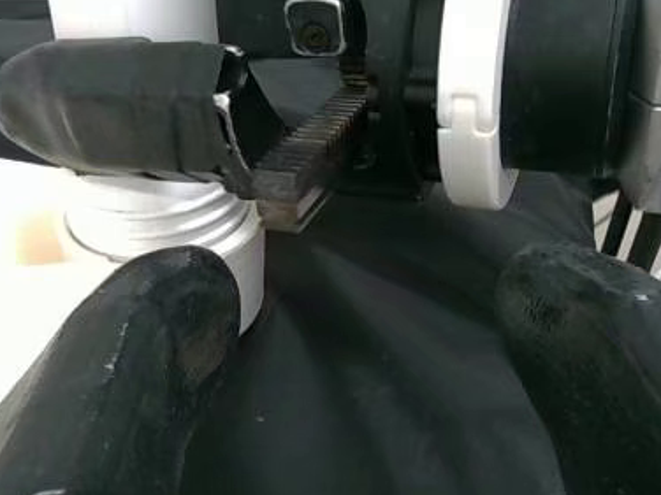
**When you look at this photo, can you tell me which of the two, point (x=81, y=351) or point (x=206, y=171), is positioned farther away from the camera that took it?**
point (x=206, y=171)

**Roughly how much farther back than point (x=127, y=406) is point (x=660, y=92) (centimetres)?**
about 4.5 centimeters

**How far is point (x=108, y=86) from where the picture was taken (centimetres)?**
about 11.5 centimeters

**Point (x=656, y=322) — depth (centimetres)?**
about 7.0 centimeters

**So how far away from us is point (x=391, y=74) in this picture (centimetres)?**
about 12.2 centimeters

**Estimate how far point (x=108, y=86) lies from point (x=391, y=74) in the physical scene. [centimetres]**
about 4.7 centimeters

